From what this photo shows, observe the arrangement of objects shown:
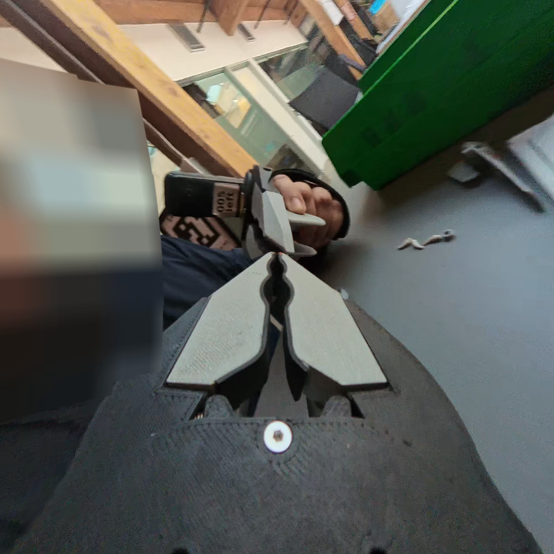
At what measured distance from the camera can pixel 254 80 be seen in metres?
4.42

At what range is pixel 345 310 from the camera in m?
0.09

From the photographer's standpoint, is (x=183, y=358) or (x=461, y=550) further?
(x=183, y=358)

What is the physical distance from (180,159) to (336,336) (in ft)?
3.41

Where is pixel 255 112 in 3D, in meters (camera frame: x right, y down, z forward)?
(-0.378, -2.936, 4.138)

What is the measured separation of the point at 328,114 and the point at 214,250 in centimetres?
100.3

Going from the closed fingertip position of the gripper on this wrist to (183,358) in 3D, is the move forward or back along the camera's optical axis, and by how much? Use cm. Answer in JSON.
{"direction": "back", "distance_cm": 8.2}

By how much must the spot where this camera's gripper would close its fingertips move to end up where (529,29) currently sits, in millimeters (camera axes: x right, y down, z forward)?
(183, -166, 16)

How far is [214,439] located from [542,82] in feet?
1.08

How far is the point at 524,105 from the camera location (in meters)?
0.20

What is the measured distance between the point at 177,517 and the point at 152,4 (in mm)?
5195

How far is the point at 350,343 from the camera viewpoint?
7.6 cm

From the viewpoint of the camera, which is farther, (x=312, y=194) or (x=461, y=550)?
(x=312, y=194)

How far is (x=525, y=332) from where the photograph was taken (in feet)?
0.35

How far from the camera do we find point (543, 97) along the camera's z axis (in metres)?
0.19

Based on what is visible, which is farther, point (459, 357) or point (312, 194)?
point (312, 194)

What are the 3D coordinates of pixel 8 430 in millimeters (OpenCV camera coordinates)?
(-267, 153, 231)

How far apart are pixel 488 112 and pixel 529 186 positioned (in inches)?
4.67

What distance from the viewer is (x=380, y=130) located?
25.2 centimetres

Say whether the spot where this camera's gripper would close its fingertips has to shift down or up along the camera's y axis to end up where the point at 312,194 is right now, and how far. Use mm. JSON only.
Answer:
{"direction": "up", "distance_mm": 71}

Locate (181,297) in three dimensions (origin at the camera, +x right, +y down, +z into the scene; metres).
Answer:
(-0.156, 0.033, 0.378)

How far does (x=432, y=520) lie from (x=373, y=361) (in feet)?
0.12

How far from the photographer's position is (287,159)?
448.4 centimetres

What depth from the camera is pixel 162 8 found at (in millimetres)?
3276

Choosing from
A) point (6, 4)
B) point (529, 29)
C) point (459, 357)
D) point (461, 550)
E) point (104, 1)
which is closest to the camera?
point (461, 550)

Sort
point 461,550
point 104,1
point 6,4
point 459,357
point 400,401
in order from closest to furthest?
point 461,550 < point 400,401 < point 459,357 < point 6,4 < point 104,1

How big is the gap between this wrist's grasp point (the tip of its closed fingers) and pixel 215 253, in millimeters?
365
